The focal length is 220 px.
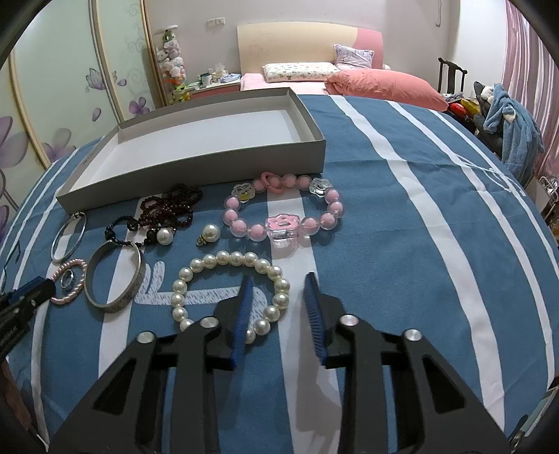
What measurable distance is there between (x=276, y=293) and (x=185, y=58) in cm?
239.5

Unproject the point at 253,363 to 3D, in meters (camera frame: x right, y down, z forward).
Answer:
(-0.014, 0.075, 0.100)

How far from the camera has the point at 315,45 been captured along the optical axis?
5.004 feet

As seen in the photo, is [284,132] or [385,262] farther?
[284,132]

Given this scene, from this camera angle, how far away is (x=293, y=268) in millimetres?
137

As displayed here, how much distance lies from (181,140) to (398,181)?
0.277 metres

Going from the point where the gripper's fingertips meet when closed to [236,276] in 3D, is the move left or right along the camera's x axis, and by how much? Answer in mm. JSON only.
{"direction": "left", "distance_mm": 29}

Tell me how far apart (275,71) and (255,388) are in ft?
6.354

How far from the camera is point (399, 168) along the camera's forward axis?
20.4 centimetres

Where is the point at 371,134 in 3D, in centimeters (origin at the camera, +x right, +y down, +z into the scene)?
(12.5, -12.5, 25.5)

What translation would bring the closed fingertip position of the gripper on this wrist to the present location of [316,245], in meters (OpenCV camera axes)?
(0.024, -0.023, 0.019)

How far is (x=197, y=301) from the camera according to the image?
124 millimetres

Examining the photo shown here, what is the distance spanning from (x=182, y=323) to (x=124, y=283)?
67 mm

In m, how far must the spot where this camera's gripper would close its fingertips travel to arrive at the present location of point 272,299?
0.011

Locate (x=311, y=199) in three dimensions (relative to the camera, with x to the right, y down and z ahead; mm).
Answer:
(26, -23, 176)

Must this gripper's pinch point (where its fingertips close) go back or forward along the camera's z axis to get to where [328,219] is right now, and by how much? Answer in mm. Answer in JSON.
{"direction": "forward", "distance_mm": 21}

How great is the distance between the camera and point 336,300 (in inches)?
3.69

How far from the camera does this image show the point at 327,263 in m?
0.139

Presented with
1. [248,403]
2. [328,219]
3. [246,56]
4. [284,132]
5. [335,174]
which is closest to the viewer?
[248,403]

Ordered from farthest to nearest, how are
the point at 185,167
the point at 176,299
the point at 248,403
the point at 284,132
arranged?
the point at 284,132 > the point at 185,167 > the point at 176,299 > the point at 248,403

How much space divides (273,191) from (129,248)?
13.5 centimetres

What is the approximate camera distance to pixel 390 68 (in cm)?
168.9

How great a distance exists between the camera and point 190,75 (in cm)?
166.0

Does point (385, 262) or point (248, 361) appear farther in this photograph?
point (385, 262)

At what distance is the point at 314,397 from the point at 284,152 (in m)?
0.178

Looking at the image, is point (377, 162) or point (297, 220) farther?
point (377, 162)

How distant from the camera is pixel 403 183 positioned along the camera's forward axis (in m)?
0.188
